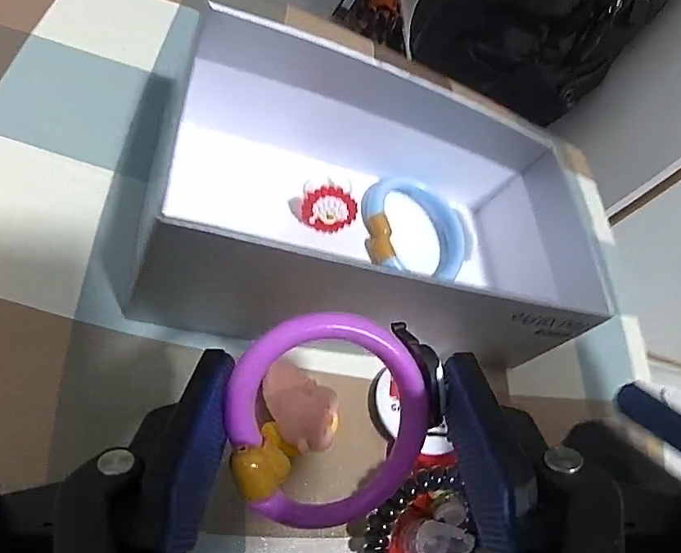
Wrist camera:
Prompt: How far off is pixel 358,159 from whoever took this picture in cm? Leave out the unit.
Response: 23.2

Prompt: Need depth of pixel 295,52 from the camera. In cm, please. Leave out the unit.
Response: 17.7

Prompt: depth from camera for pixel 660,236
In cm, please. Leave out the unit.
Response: 51.6

